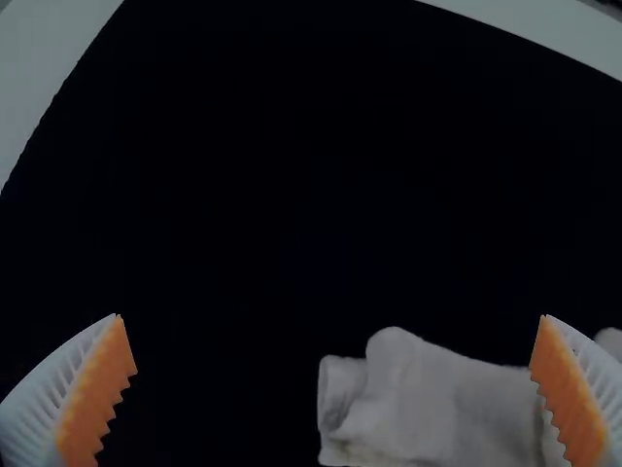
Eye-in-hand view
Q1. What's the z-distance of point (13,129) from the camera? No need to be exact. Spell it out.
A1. Forty-two centimetres.

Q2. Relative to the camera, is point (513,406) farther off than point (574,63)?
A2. No.

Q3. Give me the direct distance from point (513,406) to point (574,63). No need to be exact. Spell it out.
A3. Fifty-six centimetres.

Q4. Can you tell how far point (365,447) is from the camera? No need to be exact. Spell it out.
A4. Thirty-three centimetres.

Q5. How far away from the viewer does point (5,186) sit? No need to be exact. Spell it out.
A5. Thirty-nine centimetres.

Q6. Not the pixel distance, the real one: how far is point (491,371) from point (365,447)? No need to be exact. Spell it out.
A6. Eleven centimetres.

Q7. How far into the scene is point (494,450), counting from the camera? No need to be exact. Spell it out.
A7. Thirty-four centimetres.

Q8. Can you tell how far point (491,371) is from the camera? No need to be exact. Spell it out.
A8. Thirty-seven centimetres.

